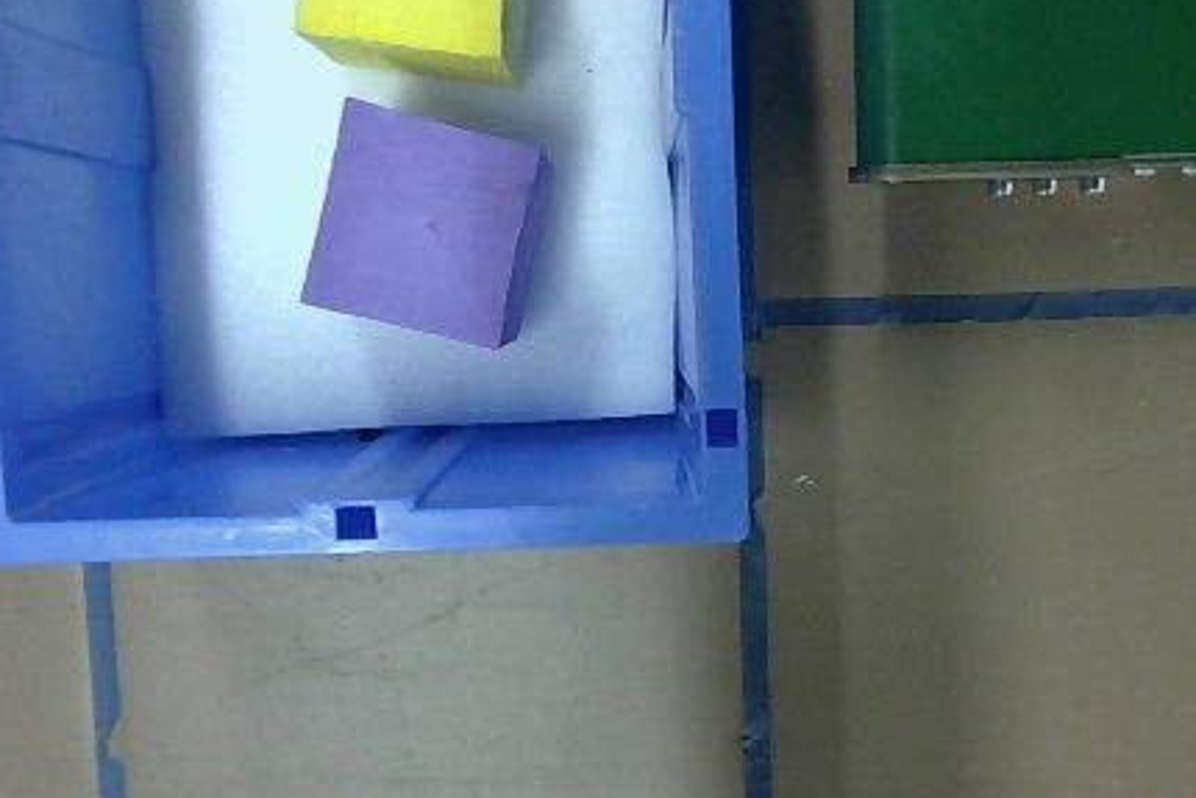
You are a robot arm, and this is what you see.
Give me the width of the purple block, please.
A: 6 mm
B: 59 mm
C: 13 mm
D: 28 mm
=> B
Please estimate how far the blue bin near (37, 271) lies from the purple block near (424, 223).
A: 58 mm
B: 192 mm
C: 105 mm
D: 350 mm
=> C
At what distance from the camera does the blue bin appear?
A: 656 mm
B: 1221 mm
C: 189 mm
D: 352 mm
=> D
